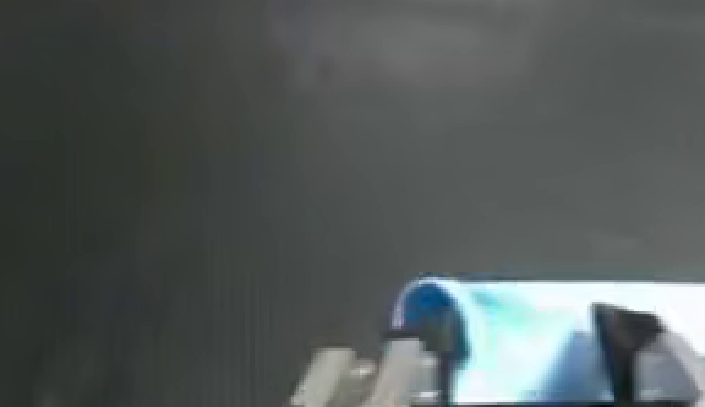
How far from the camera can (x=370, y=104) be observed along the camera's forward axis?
0.31 m

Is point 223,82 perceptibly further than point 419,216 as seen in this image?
Yes

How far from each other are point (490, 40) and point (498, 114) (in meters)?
0.05

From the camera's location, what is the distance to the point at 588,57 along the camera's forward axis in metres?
0.34

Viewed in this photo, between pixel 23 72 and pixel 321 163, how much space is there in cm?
11.2

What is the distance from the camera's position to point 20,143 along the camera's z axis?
28.4cm

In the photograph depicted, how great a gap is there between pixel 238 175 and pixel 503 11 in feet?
0.50

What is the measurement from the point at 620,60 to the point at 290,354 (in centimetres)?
20.0

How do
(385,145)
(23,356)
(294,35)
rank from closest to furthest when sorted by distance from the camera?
(23,356)
(385,145)
(294,35)

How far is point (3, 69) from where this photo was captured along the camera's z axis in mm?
306

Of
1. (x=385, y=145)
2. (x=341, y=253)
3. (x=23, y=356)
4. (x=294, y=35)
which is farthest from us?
(x=294, y=35)

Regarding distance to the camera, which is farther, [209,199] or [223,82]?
[223,82]

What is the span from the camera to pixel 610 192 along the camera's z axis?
0.28 metres

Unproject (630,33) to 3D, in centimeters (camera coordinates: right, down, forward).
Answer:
(12.8, -7.9, 35.3)

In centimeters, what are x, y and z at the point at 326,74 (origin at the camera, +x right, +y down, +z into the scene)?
(-0.9, -5.0, 31.8)

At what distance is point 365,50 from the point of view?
329mm

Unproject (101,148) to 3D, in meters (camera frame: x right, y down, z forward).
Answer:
(-0.081, -0.019, 0.284)

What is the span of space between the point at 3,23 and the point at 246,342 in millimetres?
168

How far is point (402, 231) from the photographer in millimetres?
269

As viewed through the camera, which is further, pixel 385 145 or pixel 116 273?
pixel 385 145

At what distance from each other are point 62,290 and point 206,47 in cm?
11.6

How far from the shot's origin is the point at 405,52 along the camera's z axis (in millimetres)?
332

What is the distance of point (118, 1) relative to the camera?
0.34 metres
